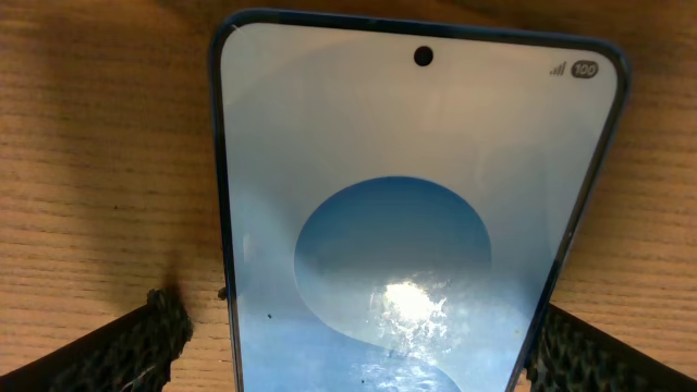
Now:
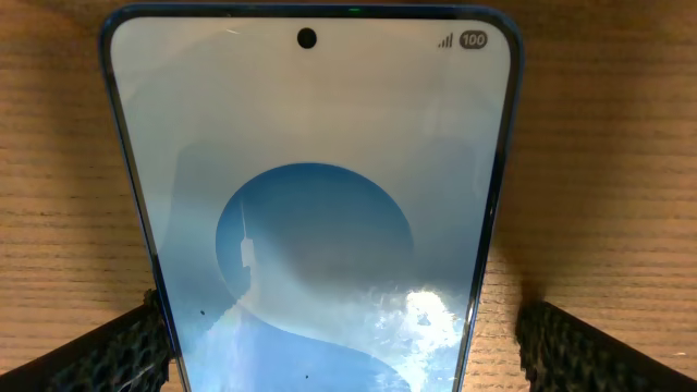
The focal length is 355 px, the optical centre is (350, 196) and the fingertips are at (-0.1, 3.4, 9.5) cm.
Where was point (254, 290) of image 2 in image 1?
[325, 295]
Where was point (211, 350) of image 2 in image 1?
[271, 351]
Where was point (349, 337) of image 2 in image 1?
[412, 345]
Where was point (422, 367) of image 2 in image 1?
[477, 376]
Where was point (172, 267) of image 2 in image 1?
[247, 267]
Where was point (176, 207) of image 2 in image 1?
[261, 209]
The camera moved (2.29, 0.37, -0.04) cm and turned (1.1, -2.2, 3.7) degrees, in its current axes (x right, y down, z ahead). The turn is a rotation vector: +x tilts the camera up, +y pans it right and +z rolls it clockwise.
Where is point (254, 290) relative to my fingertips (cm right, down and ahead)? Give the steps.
In image 1: (325, 295)
Lens distortion: small
With the camera's turn undone = (325, 295) rotated by (-1.1, 2.2, -3.7) degrees = (345, 303)
Disparity in x = 345 - 254 = 91 px
Pixels from centre = 345 - 350 = -5 px
Depth = (focal length * move right - pixels from centre * move ahead) / disparity = (355 * 2.29 - (-5) * (-0.04)) / 91 = (812.95 - 0.2) / 91 = 812.75 / 91 = 8.9 cm
Right of the camera = (x - centre x) * depth / focal length = (254 - 350) * 8.9 / 355 = -2.4 cm
Down from the camera = (y - centre y) * depth / focal length = (290 - 196) * 8.9 / 355 = 2.4 cm
From the fingertips = (right, down, depth) - fingertips = (-2.4, 2.4, 8.9) - (-0.1, 3.4, 9.5) = (-2.3, -1.0, -0.6) cm
Between the fingers? maybe
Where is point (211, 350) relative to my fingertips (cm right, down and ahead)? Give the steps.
In image 1: (271, 351)
Lens distortion: small
With the camera's turn undone = (271, 351) rotated by (-1.1, 2.2, -3.7) degrees = (295, 362)
Disparity in x = 295 - 211 = 84 px
Pixels from centre = 295 - 350 = -55 px
Depth = (focal length * move right - pixels from centre * move ahead) / disparity = (355 * 2.29 - (-55) * (-0.04)) / 84 = (812.95 - 2.2) / 84 = 810.75 / 84 = 9.7 cm
Right of the camera = (x - centre x) * depth / focal length = (211 - 350) * 9.7 / 355 = -3.8 cm
Down from the camera = (y - centre y) * depth / focal length = (350 - 196) * 9.7 / 355 = 4.2 cm
From the fingertips = (right, down, depth) - fingertips = (-3.8, 4.2, 9.7) - (-0.1, 3.4, 9.5) = (-3.7, 0.8, 0.2) cm
Between the fingers? maybe
